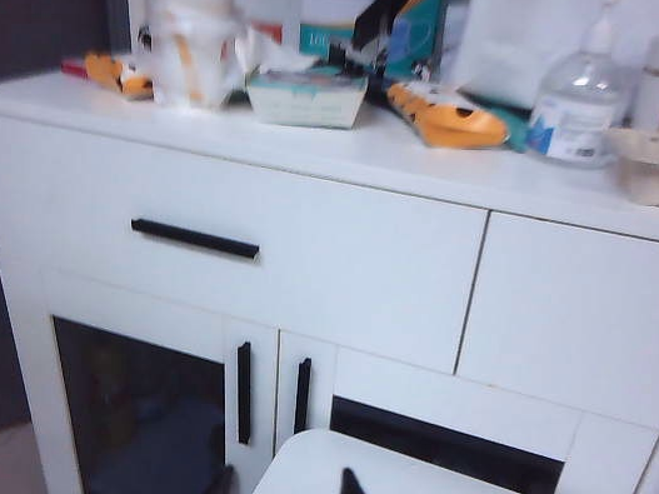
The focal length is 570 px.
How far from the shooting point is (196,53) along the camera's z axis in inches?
23.89

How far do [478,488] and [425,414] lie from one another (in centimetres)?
9.6

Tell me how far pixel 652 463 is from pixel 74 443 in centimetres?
79.1

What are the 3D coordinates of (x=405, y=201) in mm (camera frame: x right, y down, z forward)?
(71, -42, 526)

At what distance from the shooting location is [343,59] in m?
0.760

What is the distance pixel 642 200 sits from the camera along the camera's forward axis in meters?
0.493

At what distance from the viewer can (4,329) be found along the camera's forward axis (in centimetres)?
163.9

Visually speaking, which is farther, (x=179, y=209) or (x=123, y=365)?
(x=123, y=365)

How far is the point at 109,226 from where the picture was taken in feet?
2.189

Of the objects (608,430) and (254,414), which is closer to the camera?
(608,430)

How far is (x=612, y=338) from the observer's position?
1.679ft

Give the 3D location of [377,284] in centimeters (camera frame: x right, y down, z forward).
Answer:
(4.8, 3.8, 57.4)

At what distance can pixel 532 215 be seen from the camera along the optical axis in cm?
49.2

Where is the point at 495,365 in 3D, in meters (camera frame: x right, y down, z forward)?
(0.167, 0.119, 0.567)

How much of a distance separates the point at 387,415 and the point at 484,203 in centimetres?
28.4

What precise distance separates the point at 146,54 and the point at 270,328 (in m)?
0.353

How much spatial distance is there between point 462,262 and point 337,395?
0.778 ft

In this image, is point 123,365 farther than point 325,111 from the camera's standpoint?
Yes

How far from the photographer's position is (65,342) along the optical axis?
802mm

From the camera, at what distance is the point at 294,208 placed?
570 mm

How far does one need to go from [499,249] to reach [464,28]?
29.6cm
